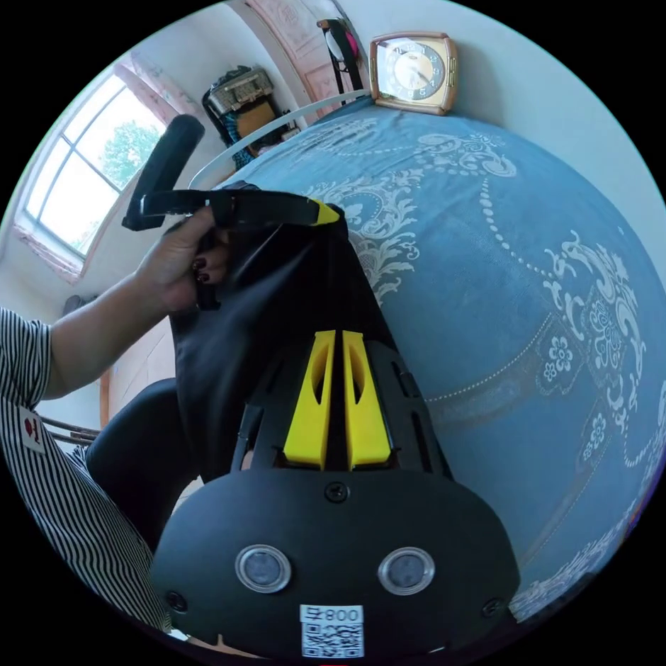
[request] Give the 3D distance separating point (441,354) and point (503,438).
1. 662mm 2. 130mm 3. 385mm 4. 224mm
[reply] 2
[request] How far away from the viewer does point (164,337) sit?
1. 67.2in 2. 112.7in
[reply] 1
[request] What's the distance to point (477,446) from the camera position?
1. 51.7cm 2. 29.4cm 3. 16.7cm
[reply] 3
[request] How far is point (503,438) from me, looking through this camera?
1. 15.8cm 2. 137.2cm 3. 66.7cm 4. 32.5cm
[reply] 1
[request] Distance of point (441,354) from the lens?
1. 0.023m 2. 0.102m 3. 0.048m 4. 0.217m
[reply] 4
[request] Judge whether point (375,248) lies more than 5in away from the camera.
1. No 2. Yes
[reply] 2
